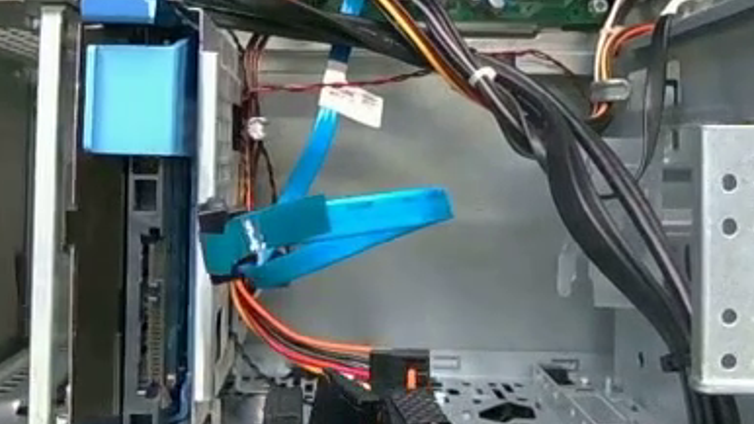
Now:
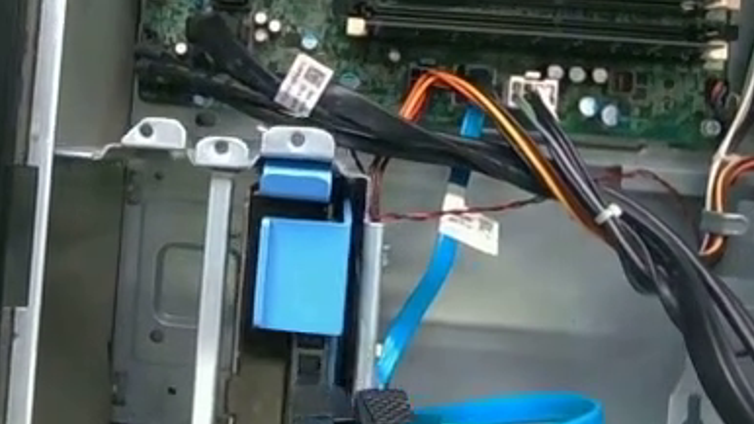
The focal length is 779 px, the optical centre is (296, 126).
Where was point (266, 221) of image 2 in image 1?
[92, 48]
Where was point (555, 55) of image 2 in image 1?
out of view
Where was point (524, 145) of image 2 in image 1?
[399, 17]
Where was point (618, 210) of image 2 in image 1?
[491, 72]
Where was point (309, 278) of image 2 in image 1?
[138, 101]
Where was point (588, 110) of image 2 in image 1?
out of view
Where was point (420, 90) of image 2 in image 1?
out of view
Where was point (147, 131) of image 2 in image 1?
out of view
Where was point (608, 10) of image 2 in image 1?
out of view
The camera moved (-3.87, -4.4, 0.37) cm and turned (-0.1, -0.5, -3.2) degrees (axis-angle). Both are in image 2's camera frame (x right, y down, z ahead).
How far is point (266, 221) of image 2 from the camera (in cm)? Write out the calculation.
Match in image 1: (92, 48)
Lens distortion: small
With the camera's turn undone = (92, 48) rotated by (0.1, 0.5, 3.2) degrees = (104, 36)
Disparity in y = 36 - 221 = -185 px
Pixels from centre = 36 - 126 = -90 px
Depth = (focal length * move down - pixels from centre * move ahead) / disparity = (779 * (-4.4) - (-90) * 0.37) / (-185) = (-3427.6 - (-33.3)) / (-185) = -3394.3 / (-185) = 18.3 cm
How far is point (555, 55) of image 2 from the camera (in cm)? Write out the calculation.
Match in image 1: out of view, so can't triangulate
Estimated depth ≈ 31.3 cm
